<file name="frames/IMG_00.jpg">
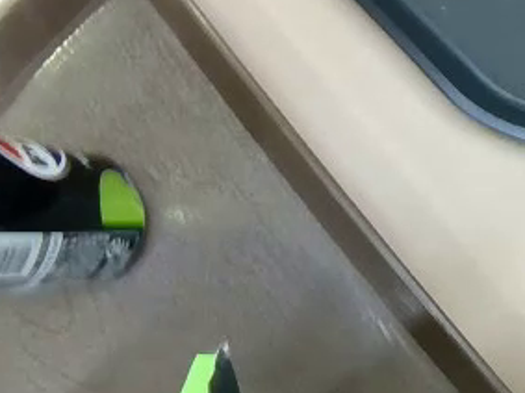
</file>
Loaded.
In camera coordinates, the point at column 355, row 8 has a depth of 25 centimetres.
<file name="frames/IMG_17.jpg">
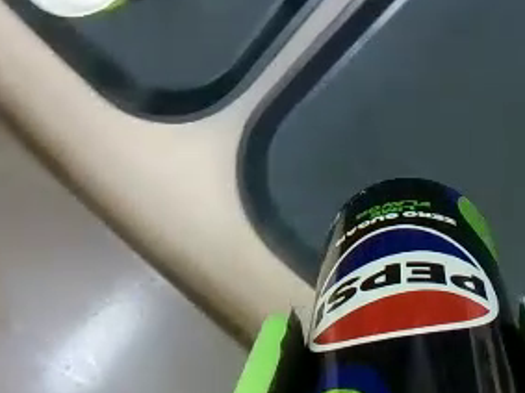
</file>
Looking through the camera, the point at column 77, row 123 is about 37 centimetres away.
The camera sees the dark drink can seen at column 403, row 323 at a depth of 13 centimetres.
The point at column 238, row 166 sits 34 centimetres from the camera.
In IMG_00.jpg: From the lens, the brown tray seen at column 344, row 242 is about 24 centimetres away.
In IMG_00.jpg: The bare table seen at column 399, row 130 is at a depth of 24 centimetres.
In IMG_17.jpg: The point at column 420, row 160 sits 32 centimetres from the camera.
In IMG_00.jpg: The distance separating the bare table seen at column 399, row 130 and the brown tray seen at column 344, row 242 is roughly 5 centimetres.
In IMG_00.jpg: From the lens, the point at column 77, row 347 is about 28 centimetres away.
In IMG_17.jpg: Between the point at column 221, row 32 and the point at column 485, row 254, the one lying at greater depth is the point at column 221, row 32.
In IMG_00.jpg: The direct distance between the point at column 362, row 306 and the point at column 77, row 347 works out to 13 centimetres.
